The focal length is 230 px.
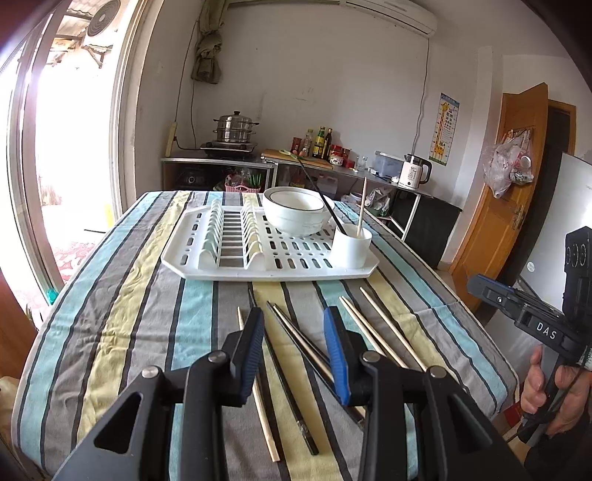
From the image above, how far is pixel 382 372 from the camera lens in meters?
0.067

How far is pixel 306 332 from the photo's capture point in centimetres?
27.7

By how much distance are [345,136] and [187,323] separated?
175.8 cm

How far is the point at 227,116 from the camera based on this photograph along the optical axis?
4.000 ft

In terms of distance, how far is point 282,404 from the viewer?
0.617 feet

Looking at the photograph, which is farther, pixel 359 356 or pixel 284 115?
pixel 284 115

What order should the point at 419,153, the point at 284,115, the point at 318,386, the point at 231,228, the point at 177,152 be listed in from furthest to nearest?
the point at 419,153 > the point at 284,115 > the point at 177,152 > the point at 231,228 > the point at 318,386

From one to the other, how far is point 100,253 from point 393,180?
164.3 cm

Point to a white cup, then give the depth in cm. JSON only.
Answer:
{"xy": [350, 246], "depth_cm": 38.0}

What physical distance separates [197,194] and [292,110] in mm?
1291

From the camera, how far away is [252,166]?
1.251 metres

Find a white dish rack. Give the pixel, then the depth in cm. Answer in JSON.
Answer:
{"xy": [192, 265], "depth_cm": 33.2}

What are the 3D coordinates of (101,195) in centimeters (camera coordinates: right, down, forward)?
(-112.8, -35.0, 96.2)

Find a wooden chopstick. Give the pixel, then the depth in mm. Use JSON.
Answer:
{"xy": [265, 418], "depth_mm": 170}

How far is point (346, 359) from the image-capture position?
78mm

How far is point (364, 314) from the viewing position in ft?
1.049

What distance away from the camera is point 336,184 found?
1643 millimetres

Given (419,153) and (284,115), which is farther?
(419,153)

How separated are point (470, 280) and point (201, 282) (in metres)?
0.340

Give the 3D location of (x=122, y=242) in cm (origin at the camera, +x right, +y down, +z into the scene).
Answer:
(-33.8, -2.4, 36.1)
